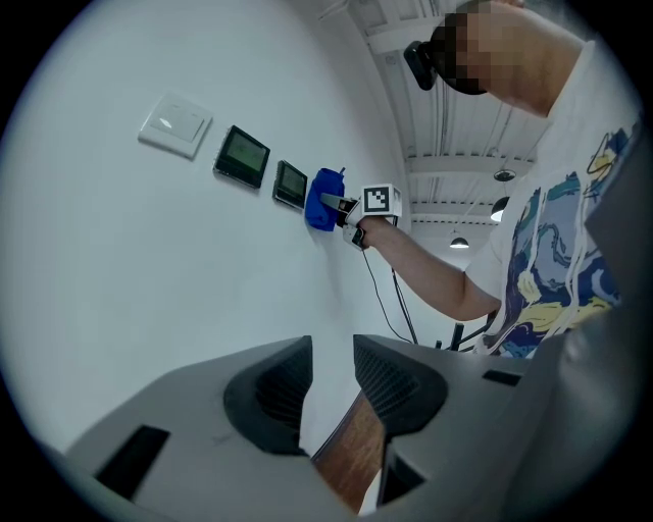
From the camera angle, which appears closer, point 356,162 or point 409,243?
point 409,243

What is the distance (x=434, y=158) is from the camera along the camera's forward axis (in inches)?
80.17

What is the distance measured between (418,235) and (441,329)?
112.51 inches

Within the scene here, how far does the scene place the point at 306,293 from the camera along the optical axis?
0.389 meters

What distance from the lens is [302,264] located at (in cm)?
37.3

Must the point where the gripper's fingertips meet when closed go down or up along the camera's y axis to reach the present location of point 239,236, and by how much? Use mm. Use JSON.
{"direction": "up", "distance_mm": 94}

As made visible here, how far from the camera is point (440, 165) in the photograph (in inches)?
78.77

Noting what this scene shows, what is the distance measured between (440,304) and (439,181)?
369.8cm

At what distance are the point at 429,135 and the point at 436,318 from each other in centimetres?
396.3

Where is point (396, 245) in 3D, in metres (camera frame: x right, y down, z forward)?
(0.153, -0.033, 0.327)

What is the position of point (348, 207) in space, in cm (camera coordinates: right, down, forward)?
(4.7, -12.2, 34.5)

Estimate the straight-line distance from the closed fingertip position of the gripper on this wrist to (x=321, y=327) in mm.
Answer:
380

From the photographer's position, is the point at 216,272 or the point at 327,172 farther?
the point at 327,172

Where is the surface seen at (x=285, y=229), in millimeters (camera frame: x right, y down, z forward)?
(-92, -65, 322)

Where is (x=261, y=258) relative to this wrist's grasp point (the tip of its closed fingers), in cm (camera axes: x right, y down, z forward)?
(-13.3, -5.6, 16.7)

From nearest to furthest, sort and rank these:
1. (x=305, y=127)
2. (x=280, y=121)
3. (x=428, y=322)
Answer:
(x=280, y=121) → (x=305, y=127) → (x=428, y=322)

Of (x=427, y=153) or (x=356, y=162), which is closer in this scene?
(x=356, y=162)

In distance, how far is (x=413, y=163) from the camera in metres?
2.234

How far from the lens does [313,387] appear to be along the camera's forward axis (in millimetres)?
420

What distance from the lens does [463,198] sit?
2985mm

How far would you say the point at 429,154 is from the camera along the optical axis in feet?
6.705

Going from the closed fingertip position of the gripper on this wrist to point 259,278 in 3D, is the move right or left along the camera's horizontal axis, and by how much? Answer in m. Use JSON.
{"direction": "left", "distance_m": 0.136}

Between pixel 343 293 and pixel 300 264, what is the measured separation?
260 millimetres

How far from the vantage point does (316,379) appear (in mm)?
436

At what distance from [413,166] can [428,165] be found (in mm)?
248

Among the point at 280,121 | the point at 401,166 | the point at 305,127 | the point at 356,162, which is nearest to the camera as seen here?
the point at 280,121

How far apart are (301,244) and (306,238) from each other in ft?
0.078
